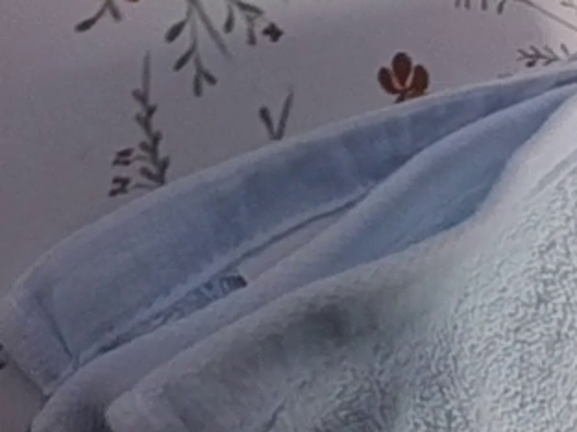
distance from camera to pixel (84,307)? 100 mm or so.
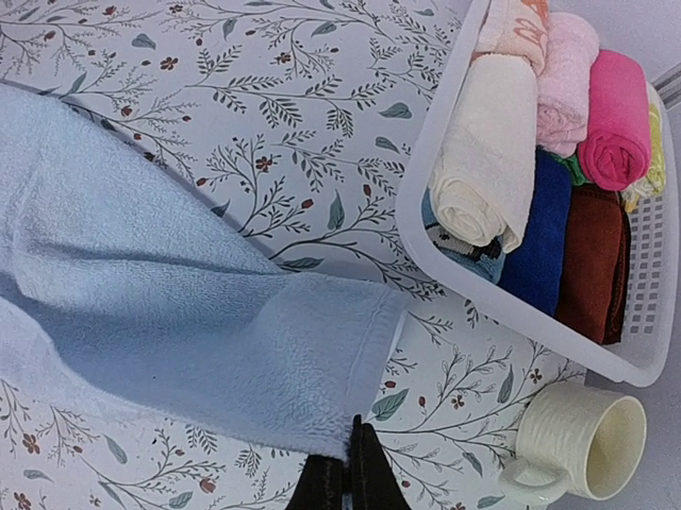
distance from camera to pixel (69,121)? 244 mm or so.
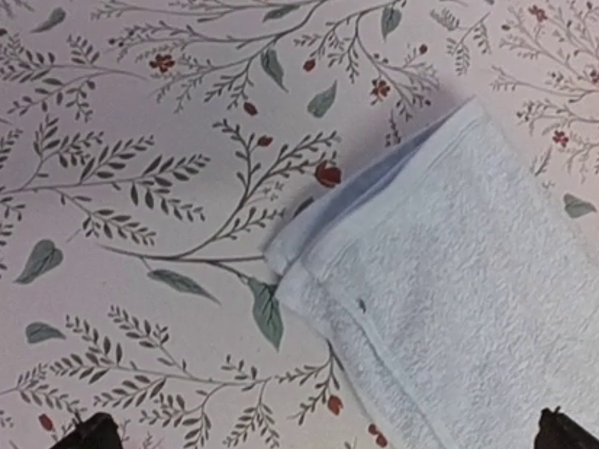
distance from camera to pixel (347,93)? 310 mm or so.
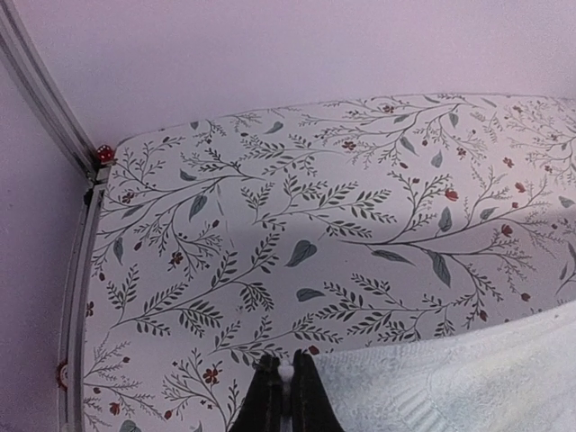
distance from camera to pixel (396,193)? 301 mm or so.
